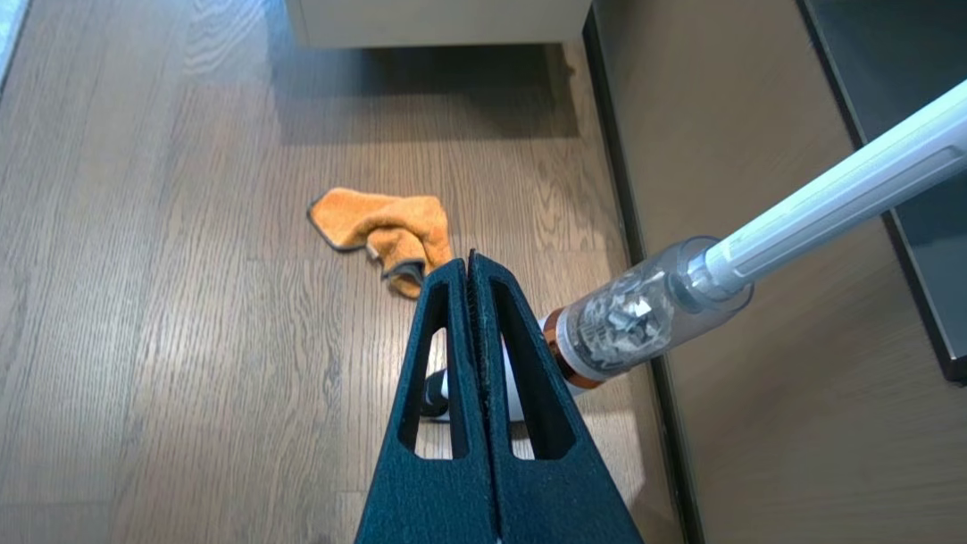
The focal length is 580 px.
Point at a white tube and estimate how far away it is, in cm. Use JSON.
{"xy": [937, 143], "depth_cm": 25.4}
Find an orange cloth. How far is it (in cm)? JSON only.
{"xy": [394, 225], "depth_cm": 73.2}
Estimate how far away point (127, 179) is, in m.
0.802
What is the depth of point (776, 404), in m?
0.457
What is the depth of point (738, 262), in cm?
34.7
